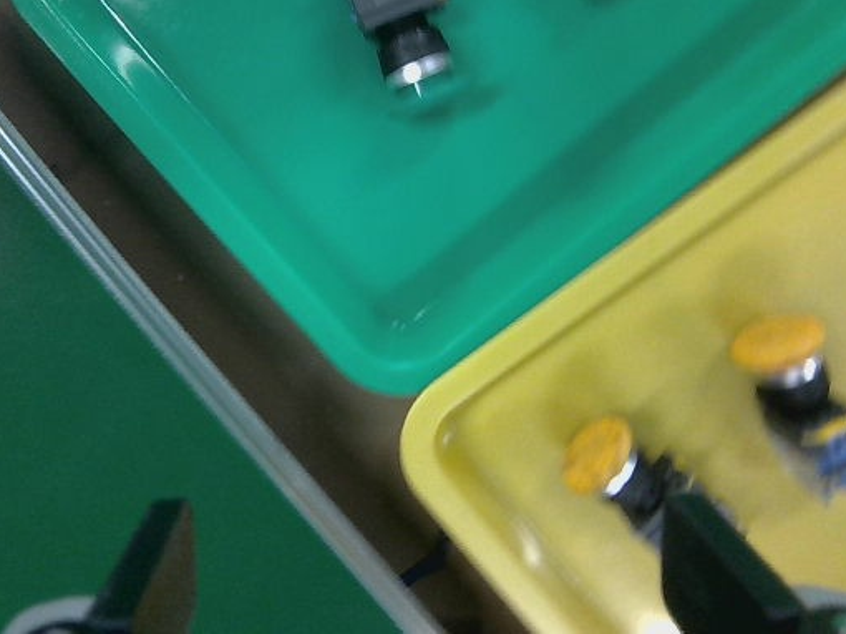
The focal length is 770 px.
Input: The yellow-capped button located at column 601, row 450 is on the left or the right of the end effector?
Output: right
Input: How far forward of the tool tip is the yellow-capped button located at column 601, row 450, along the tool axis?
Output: 0.175 metres
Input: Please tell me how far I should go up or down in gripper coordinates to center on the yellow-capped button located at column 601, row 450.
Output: down: 0.053 metres
